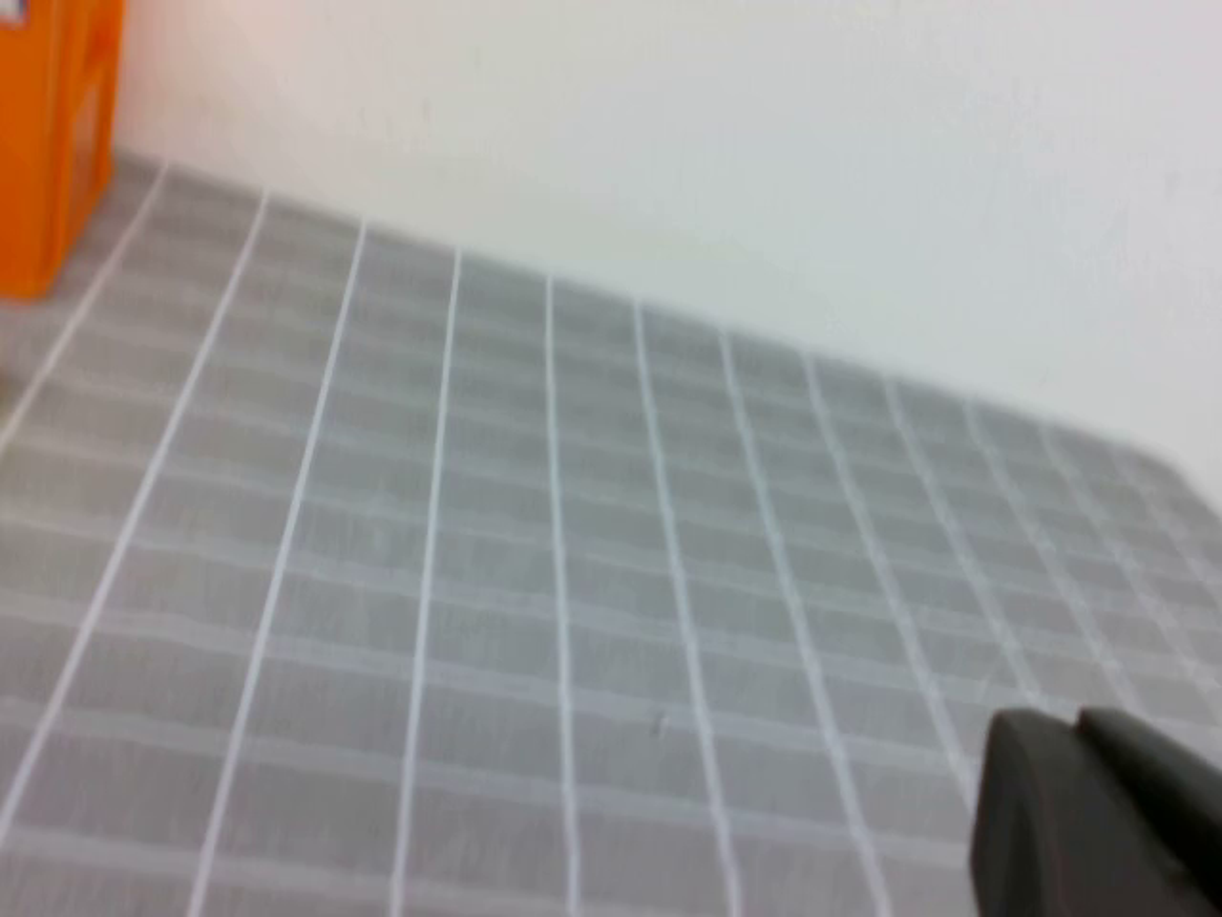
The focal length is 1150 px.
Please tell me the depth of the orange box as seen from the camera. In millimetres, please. Relative to the camera, the orange box sits at a depth of 403 mm.
